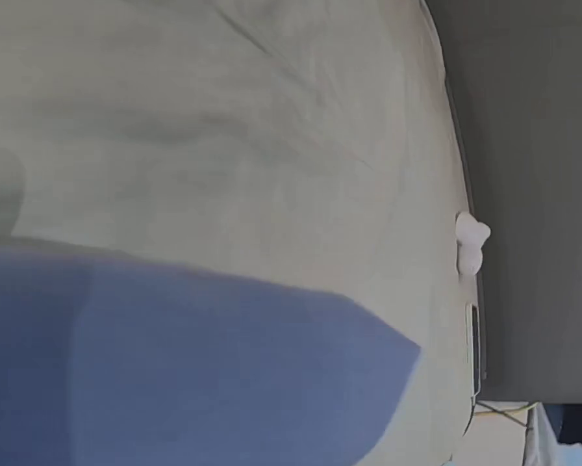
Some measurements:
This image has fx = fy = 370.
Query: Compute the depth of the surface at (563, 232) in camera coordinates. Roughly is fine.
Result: 55 centimeters
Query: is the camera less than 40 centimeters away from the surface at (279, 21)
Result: yes
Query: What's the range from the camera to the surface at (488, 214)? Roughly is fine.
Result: 64 centimeters
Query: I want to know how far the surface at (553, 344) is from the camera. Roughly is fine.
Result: 53 centimeters
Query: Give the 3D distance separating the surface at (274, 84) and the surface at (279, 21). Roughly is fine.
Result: 4 centimeters
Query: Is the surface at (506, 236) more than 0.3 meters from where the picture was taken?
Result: yes
